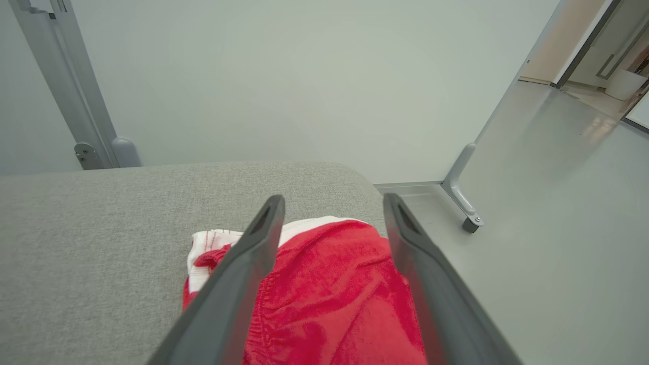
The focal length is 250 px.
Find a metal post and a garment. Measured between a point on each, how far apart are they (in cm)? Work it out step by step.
Metal post: at (76, 101), depth: about 44.3 cm
Garment: at (329, 289), depth: about 17.2 cm
Difference across the image: about 51.3 cm
Depth difference = 44.3 - 17.2 = 27.1 cm
Straight-line distance = sqrt(difference across the image^2 + depth difference^2) = sqrt(51.3^2 + 27.1^2) = 58.0 cm
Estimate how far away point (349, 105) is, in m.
0.623
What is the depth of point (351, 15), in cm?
49.1
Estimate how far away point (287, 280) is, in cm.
17.6
